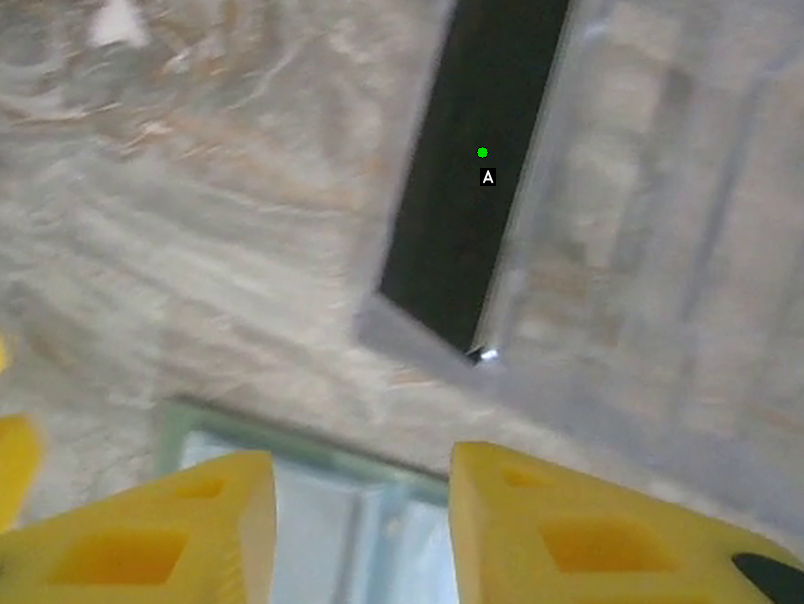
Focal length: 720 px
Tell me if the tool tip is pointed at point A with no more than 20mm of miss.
No
